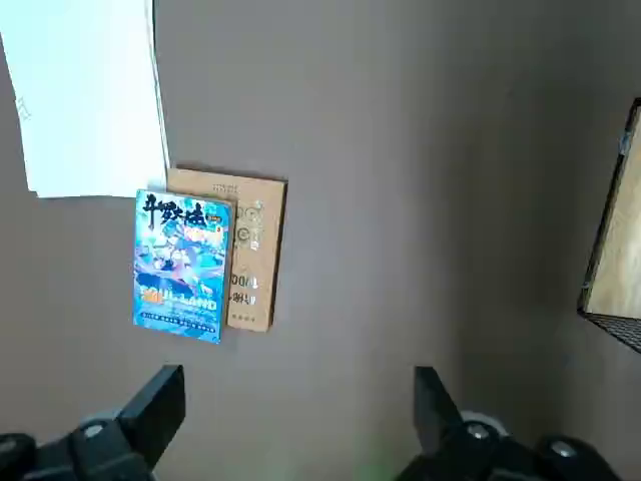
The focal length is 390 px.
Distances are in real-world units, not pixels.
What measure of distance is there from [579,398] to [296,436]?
1.474ft

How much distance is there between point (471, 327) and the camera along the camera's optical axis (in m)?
0.583

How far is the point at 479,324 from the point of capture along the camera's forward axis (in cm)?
58.1

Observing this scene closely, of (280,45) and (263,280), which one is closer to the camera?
(280,45)

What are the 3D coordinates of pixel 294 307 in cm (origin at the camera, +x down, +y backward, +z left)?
(9.4, -60.2, 4.2)

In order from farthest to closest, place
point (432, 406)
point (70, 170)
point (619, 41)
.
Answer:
1. point (70, 170)
2. point (619, 41)
3. point (432, 406)

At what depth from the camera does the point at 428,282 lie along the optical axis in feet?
1.884

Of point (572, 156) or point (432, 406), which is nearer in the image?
point (432, 406)

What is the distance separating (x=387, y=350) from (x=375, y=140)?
1.034ft

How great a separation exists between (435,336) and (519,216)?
0.212m

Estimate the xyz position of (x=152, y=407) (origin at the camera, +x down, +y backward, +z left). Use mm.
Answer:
(48, -114, 50)

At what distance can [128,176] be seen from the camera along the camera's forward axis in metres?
0.582

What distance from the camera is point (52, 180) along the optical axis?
0.595 metres

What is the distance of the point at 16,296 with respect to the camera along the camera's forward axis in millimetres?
644

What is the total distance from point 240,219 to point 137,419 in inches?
18.65

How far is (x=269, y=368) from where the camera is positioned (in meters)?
0.627

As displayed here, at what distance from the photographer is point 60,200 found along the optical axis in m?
0.601

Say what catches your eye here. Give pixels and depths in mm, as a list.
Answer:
- book [180, 261]: 564 mm
